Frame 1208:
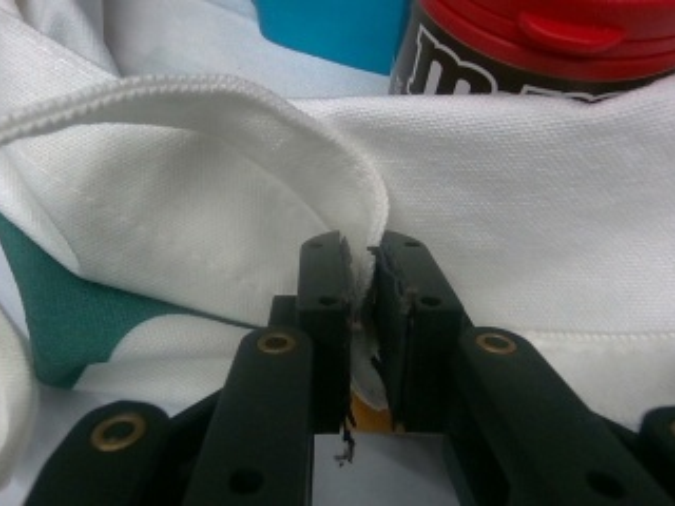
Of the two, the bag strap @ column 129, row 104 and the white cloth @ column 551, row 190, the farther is the white cloth.
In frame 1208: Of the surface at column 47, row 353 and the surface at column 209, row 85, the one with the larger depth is the surface at column 47, row 353.
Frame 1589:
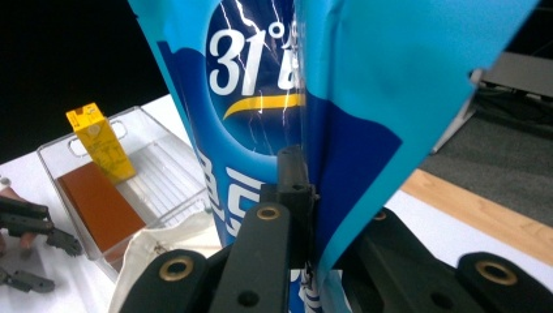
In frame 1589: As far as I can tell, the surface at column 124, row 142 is 52.6 cm from the camera.
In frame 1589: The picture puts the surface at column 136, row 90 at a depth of 112.5 cm.
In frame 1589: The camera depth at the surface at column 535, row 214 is 106.3 cm.
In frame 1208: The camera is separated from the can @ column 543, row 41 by 8.2 cm.
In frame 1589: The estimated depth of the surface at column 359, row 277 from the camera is 7.1 cm.
